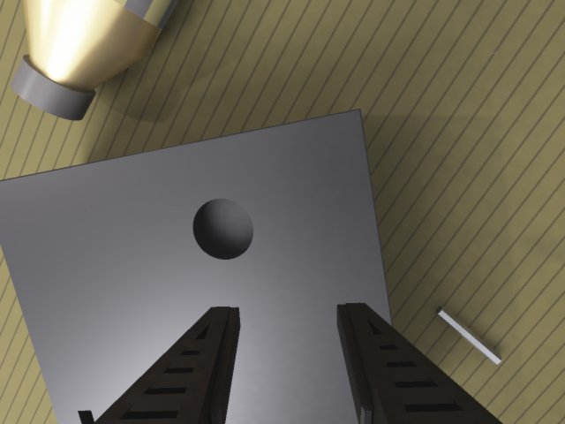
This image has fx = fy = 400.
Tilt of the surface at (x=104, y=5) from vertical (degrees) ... 48
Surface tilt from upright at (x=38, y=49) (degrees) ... 63
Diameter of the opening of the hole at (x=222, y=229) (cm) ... 2
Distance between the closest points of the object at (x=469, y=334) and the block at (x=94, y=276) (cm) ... 2
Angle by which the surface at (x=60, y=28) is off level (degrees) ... 31
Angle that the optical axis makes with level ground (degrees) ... 75
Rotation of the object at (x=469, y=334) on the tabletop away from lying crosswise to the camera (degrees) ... 40
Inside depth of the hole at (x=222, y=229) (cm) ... 1
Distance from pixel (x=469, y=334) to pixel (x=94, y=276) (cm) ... 17
